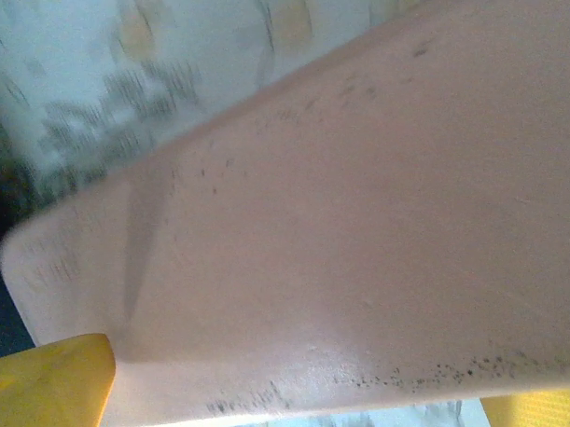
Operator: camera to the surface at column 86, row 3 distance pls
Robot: 108 millimeters
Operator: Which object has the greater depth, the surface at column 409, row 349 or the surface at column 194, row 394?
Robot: the surface at column 194, row 394
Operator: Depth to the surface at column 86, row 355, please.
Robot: 83 millimeters
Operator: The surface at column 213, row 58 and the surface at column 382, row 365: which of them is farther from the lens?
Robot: the surface at column 213, row 58
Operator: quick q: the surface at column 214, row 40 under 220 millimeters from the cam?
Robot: yes
